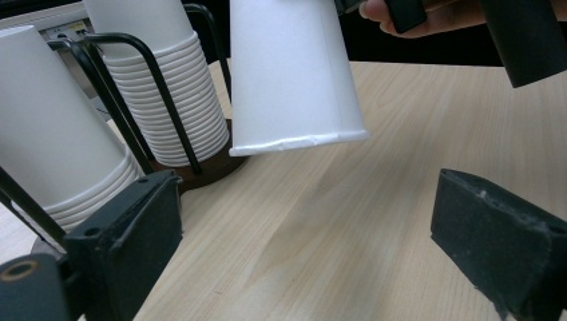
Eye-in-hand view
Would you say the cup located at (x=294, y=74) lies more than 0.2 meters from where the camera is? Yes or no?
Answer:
no
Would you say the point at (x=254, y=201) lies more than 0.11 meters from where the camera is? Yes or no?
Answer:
yes
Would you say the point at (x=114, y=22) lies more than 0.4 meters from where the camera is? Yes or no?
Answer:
no
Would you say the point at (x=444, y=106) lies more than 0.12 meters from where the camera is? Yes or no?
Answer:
yes
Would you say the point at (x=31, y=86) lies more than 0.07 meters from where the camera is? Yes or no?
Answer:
yes
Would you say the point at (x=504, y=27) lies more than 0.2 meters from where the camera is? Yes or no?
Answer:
no
